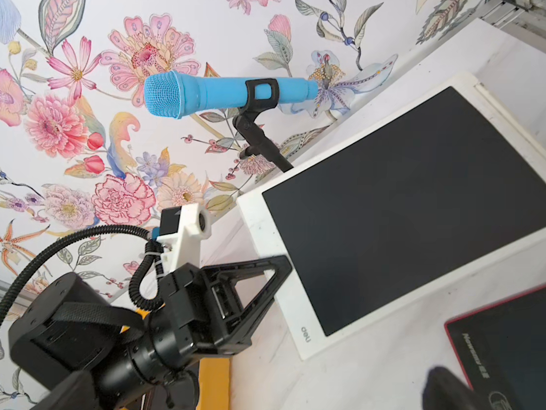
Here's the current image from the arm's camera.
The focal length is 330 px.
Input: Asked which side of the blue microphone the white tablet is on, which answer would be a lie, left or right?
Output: left
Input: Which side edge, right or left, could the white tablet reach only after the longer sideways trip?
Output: left
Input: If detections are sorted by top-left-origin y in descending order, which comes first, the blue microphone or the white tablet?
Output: the white tablet
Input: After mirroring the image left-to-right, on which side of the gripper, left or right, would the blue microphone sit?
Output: right
